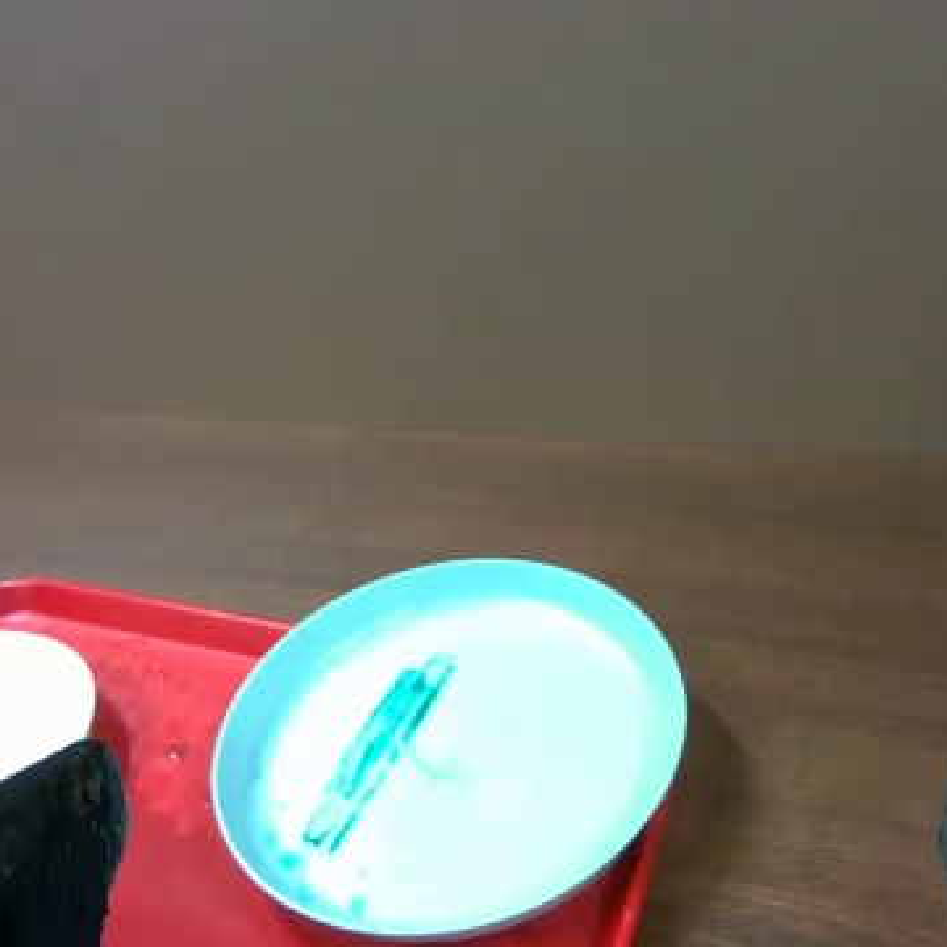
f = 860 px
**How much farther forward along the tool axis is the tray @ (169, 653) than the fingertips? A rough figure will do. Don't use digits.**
Two hundred eighty-one millimetres

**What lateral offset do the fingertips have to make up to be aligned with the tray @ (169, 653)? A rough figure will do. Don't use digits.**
Left by one hundred eighty-seven millimetres

